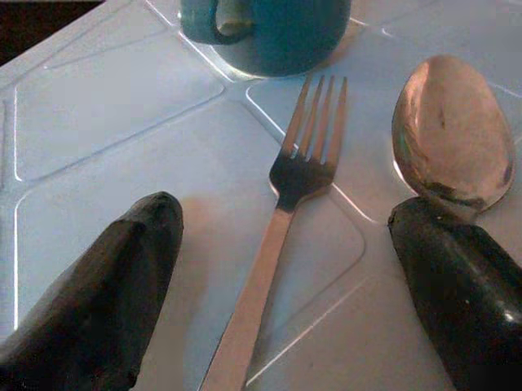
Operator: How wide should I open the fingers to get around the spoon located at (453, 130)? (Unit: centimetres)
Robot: 4.1 cm
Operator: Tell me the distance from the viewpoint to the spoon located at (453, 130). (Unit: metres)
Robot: I'd estimate 0.108 m.
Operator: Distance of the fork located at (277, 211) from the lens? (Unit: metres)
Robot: It's 0.108 m away.
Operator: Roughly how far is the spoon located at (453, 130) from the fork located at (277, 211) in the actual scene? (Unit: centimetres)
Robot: approx 6.4 cm
